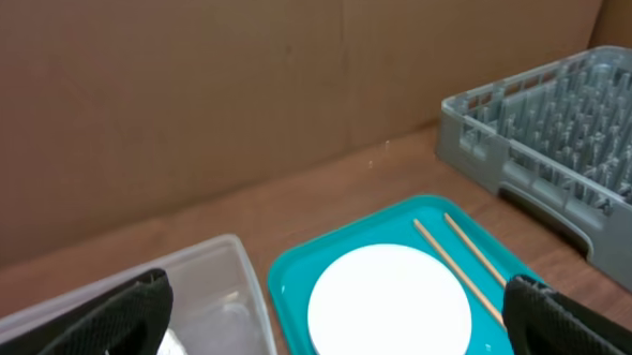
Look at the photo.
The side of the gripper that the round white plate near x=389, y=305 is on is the right.
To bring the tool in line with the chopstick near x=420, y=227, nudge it right.
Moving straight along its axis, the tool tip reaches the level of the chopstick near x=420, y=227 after 35.6 cm.
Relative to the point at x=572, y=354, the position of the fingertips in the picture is higher.
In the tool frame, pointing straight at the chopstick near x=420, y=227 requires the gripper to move down.
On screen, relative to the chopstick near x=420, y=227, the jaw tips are lower.
